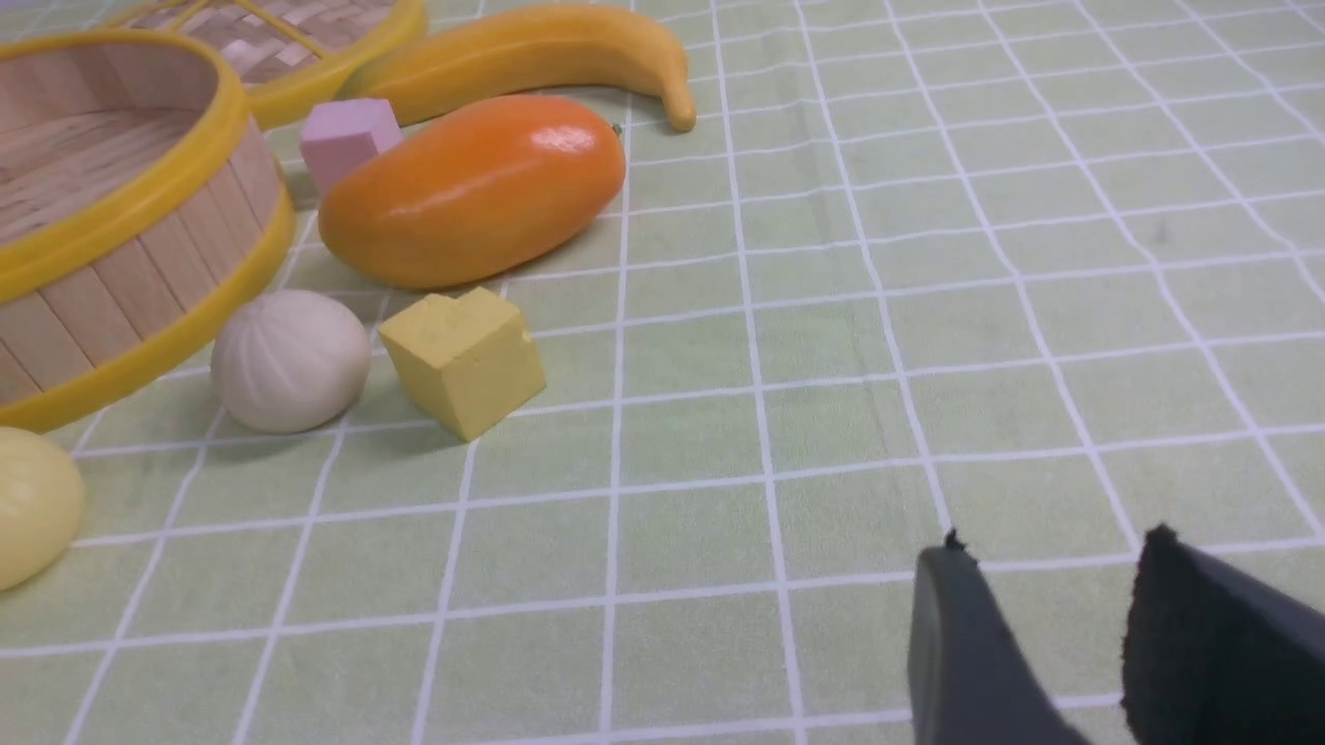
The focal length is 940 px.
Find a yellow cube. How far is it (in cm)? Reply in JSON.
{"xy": [458, 343], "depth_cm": 29.5}
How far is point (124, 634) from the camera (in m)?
0.272
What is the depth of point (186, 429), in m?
0.332
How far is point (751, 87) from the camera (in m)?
0.468
